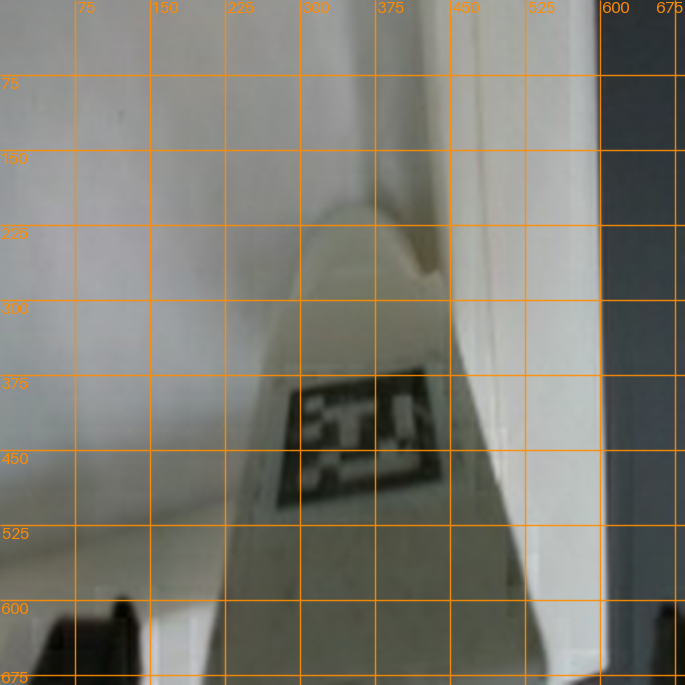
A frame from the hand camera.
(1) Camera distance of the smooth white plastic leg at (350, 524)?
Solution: 7.3 centimetres or so.
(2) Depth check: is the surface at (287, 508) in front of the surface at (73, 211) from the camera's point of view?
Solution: Yep
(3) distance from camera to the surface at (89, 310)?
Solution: It's roughly 14.6 centimetres from the lens.
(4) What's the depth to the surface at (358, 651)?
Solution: 6.1 centimetres, roughly.
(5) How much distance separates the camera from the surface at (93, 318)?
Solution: Estimated at 14.6 centimetres.
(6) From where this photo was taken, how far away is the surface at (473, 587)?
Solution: Close to 6.4 centimetres.
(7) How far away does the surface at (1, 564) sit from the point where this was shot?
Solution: Close to 15.7 centimetres.
